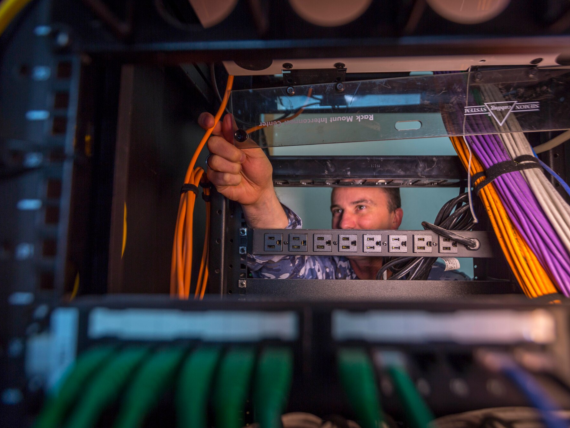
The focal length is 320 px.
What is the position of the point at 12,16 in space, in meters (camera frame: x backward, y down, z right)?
(-0.33, -0.20, -0.27)

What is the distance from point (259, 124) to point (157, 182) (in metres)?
0.24

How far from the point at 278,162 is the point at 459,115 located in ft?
1.34

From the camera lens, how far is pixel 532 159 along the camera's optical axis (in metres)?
0.61

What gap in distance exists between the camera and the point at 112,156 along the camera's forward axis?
384mm

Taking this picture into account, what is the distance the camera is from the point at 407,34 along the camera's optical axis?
0.31 m

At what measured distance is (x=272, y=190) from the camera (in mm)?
861

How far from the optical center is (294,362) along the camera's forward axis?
0.99 feet

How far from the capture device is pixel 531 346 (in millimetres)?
274

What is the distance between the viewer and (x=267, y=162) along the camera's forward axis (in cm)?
78

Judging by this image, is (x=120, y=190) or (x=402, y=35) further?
(x=120, y=190)

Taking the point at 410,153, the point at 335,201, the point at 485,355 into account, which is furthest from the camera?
the point at 410,153

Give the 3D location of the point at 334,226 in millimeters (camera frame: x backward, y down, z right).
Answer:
(-1422, 56, 222)

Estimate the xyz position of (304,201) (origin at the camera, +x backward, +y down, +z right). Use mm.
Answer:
(-1772, -72, 113)

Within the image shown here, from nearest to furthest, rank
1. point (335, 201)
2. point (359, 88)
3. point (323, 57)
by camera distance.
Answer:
1. point (323, 57)
2. point (359, 88)
3. point (335, 201)

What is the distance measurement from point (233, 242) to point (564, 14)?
63 centimetres

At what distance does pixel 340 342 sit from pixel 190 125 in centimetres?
60

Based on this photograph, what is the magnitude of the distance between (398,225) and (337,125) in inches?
40.5

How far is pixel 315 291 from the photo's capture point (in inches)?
26.9

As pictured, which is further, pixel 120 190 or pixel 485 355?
pixel 120 190

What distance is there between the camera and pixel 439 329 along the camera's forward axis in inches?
11.1

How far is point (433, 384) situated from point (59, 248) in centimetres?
38

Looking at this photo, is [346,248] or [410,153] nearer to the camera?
[346,248]
